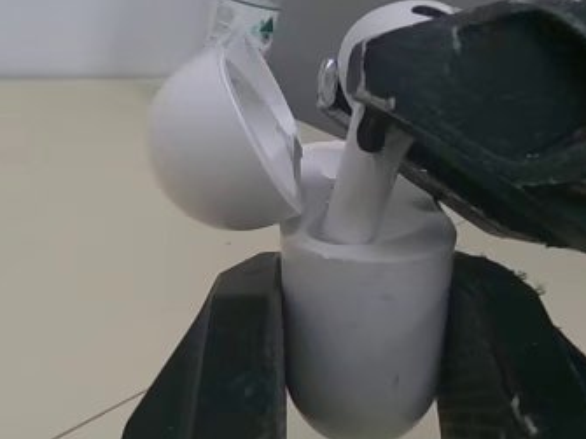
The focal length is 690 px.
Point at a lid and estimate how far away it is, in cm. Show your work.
Pixel: (200, 139)
Edges: (183, 65), (264, 226)
Span in pixels = √((264 − 183)² + (226 − 65)²) = 180 px
Real span ≈ 2.0 cm
Depth = focal length × real span / span in pixels = 690 × 2.0 / 180 = 7.7 cm
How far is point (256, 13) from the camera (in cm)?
66.9
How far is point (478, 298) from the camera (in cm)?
7.8
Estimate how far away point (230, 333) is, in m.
0.07
